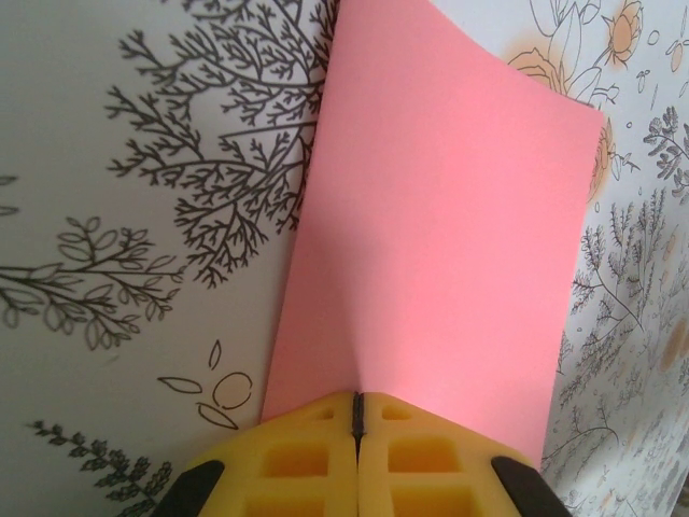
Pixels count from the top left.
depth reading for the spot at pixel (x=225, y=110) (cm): 6
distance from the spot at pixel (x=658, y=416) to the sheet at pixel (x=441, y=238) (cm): 33
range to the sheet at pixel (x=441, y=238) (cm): 9
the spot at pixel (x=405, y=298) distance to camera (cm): 9
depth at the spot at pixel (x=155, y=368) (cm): 6
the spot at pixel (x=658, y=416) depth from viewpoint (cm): 31
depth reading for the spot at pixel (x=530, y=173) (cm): 11
